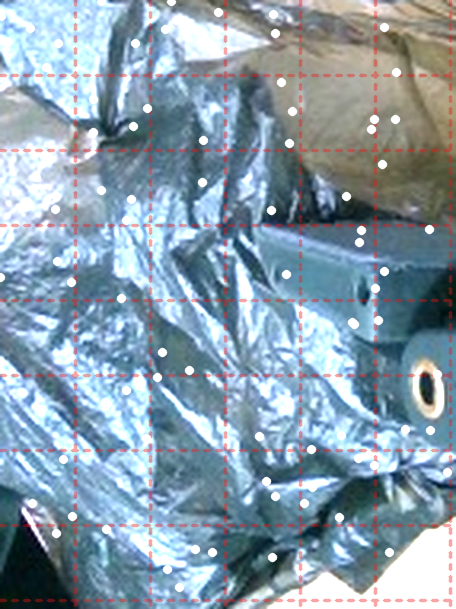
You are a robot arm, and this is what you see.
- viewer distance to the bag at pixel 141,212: 5.3 inches
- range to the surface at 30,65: 5.0 inches
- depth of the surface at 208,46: 4.7 inches
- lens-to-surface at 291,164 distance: 4.0 inches
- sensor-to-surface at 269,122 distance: 4.6 inches
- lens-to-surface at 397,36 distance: 4.6 inches
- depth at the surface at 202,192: 4.6 inches
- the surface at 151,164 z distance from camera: 5.2 inches
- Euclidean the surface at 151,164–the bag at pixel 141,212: 0.4 inches
